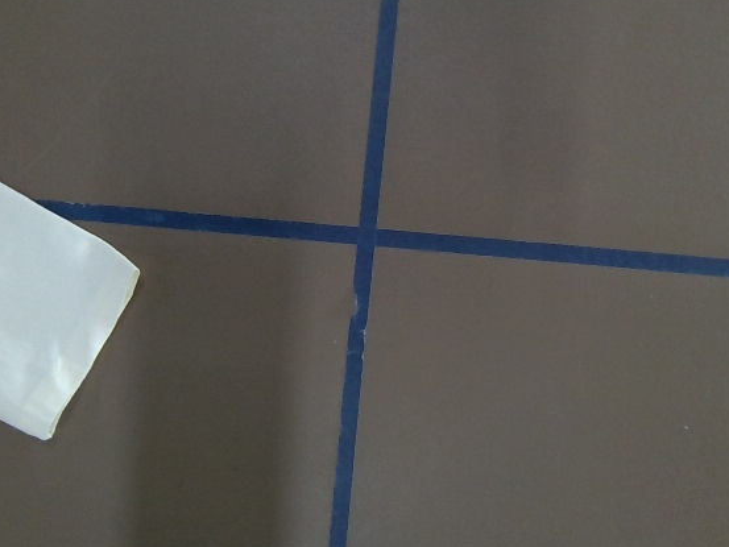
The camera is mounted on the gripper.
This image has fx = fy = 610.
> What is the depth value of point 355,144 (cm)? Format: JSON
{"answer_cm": 34.8}
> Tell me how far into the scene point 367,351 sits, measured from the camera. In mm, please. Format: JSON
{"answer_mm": 349}
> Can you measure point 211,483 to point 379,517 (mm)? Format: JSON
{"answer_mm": 99}
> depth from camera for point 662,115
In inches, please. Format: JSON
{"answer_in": 13.7}
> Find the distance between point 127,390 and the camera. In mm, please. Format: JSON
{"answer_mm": 351}
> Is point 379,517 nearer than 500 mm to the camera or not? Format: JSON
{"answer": true}
